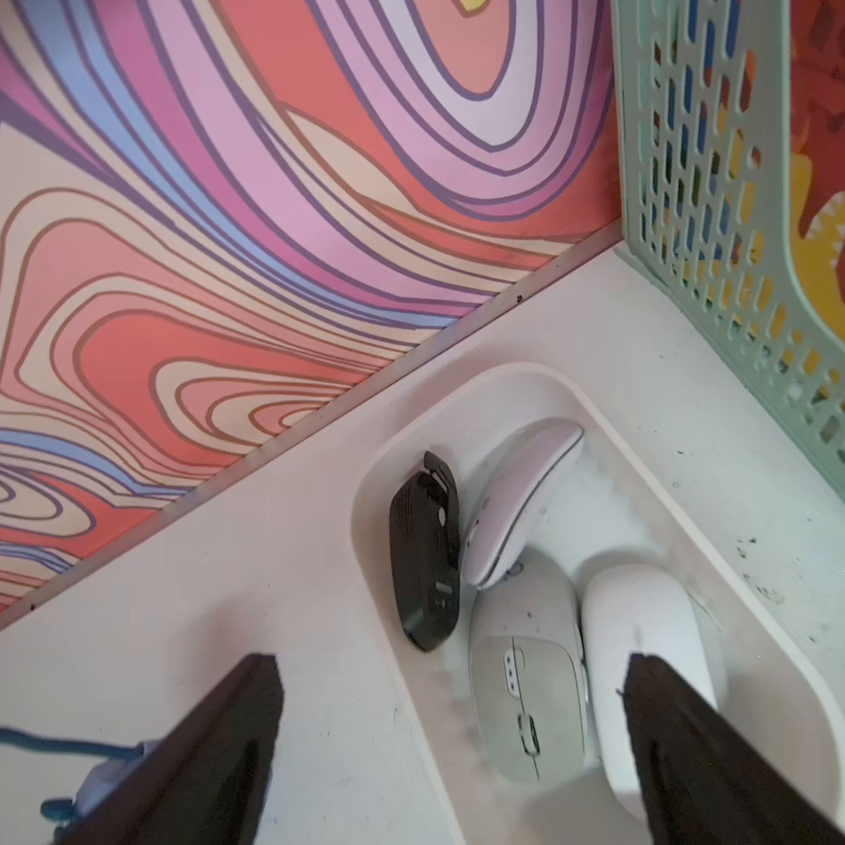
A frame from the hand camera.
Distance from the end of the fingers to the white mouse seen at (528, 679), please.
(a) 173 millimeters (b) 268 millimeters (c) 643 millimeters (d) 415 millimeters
(a) 173 millimeters

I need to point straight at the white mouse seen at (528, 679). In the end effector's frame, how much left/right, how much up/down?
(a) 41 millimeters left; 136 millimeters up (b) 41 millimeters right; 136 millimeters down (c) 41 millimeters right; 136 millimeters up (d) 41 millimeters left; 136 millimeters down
(b) 41 millimeters right; 136 millimeters down

